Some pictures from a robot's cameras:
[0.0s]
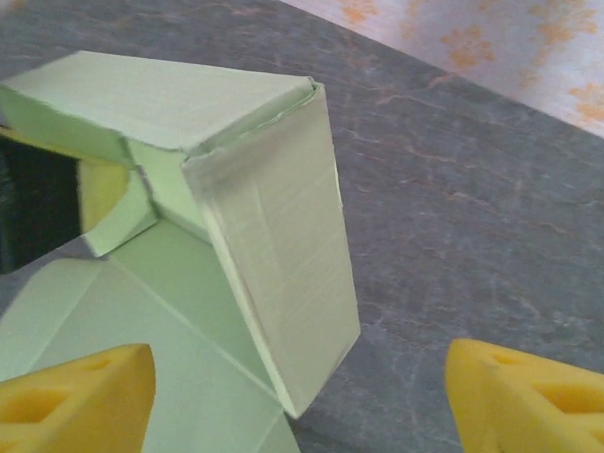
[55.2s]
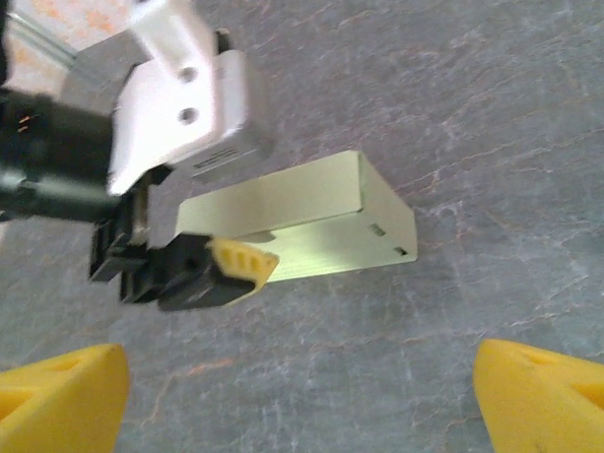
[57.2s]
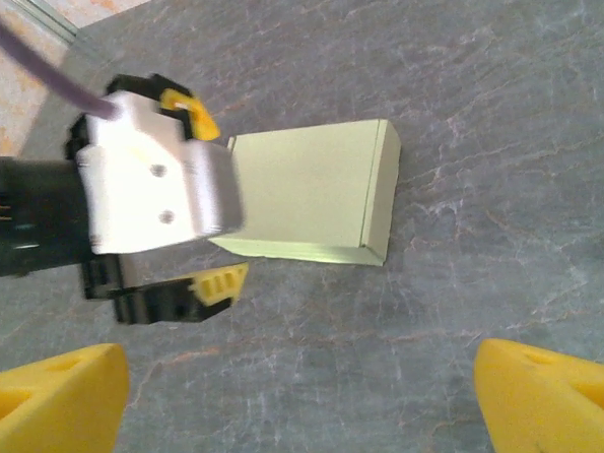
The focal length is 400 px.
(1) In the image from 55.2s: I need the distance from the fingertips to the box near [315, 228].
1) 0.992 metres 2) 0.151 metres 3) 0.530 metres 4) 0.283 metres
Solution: 2
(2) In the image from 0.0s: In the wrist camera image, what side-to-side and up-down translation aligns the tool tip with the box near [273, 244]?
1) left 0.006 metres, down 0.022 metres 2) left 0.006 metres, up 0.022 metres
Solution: 2
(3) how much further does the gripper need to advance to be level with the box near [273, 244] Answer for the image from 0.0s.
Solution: 0.016 metres.
